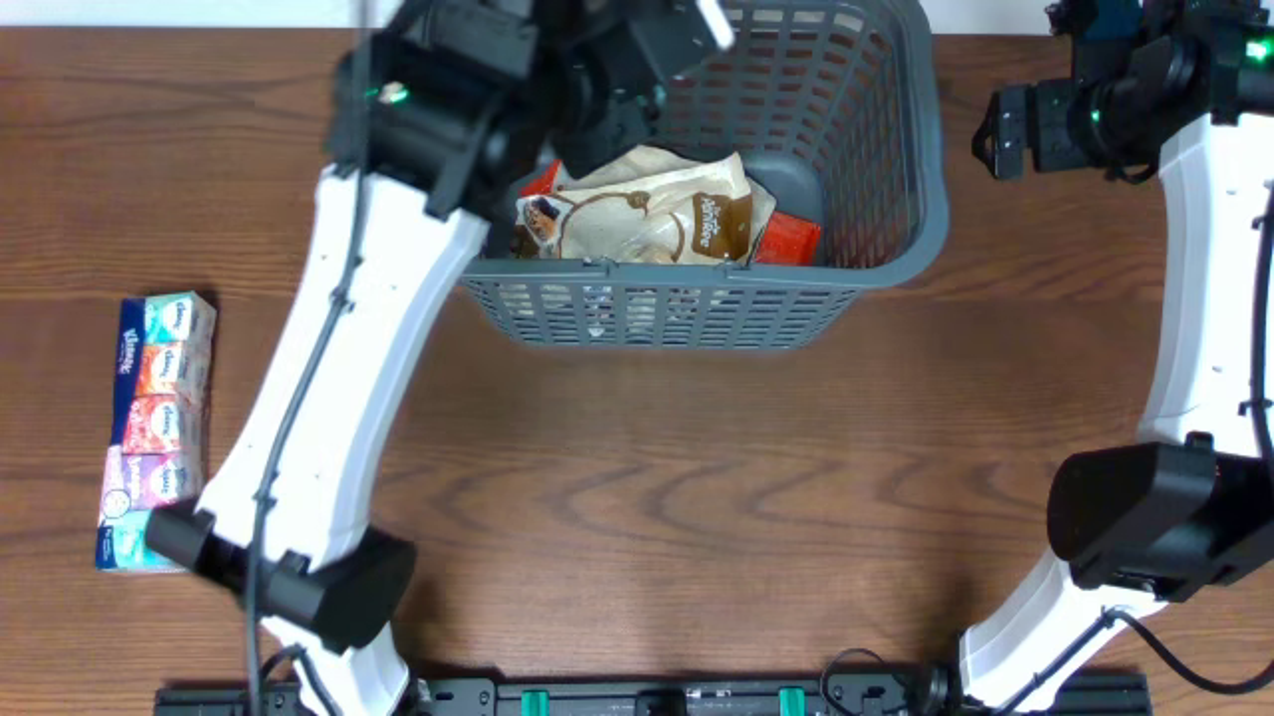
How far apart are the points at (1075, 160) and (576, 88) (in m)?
0.390
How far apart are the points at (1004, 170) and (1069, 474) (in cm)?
26.2
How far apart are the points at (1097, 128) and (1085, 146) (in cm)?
2.9
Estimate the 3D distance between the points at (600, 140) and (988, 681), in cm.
47.1
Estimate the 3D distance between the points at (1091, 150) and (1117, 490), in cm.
28.5
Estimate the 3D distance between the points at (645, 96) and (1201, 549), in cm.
40.3
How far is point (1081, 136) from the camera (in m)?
0.644
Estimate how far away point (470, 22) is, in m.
0.425
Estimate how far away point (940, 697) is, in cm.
70.8
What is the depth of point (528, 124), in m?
0.414
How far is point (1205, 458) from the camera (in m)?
0.440
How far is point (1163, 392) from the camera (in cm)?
48.3
